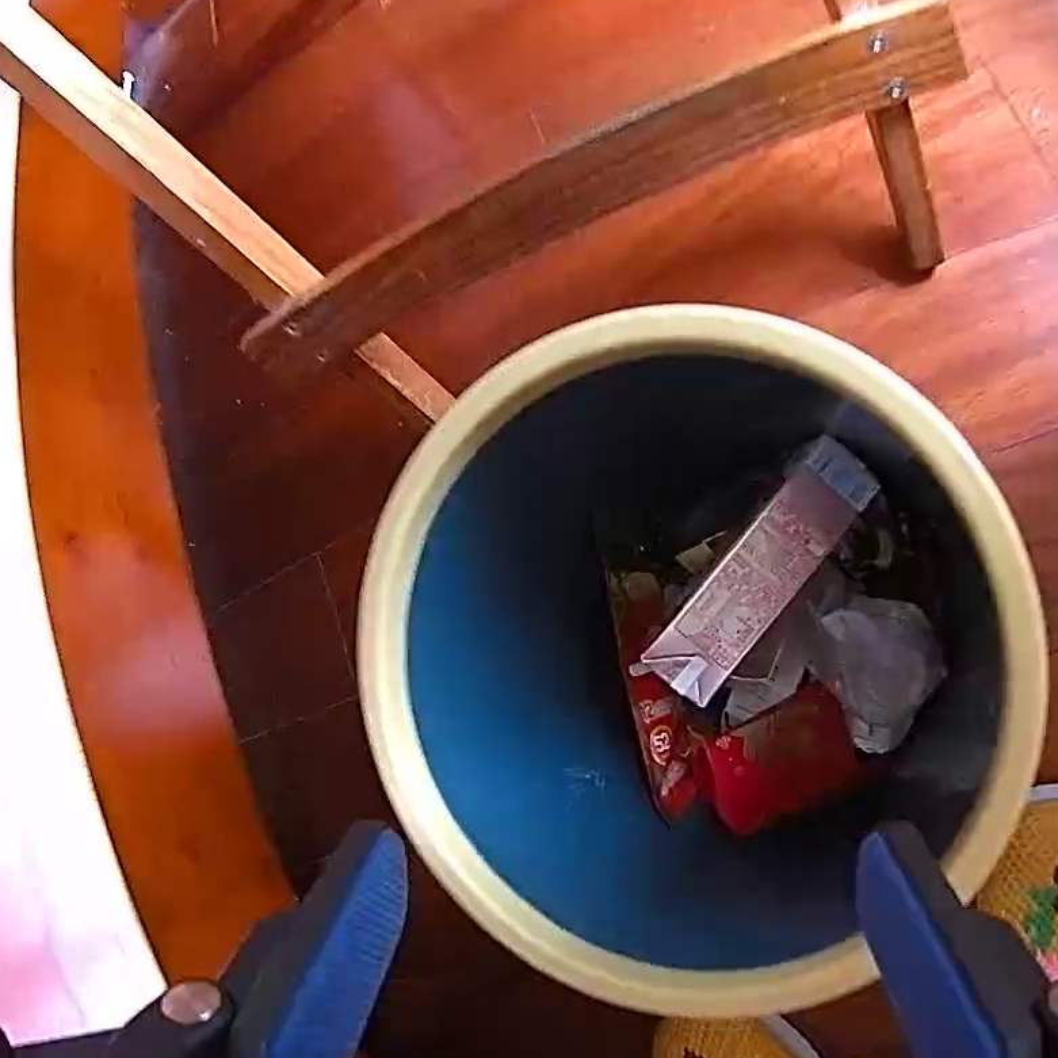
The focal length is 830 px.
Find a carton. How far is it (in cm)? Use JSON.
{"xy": [752, 594], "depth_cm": 37.5}
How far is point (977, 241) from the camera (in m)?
0.434
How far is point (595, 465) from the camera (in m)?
0.354
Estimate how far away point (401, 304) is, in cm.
41.2
